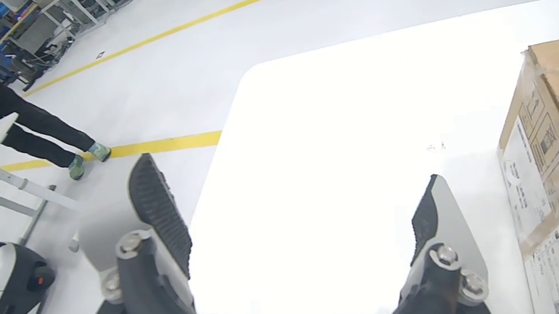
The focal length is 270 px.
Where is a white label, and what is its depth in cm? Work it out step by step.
Location: (528, 204)
Edge pixels: (512, 129), (535, 228)
Apparent size = √((535 - 512)² + (228 - 129)²) = 102 px
Actual size ≈ 10.2 cm
Depth = focal length · actual size / apparent size = 270 · 10.2 / 102 = 27.0 cm
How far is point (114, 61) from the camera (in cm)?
277.8
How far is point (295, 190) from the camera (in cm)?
43.6
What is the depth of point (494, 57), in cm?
40.7
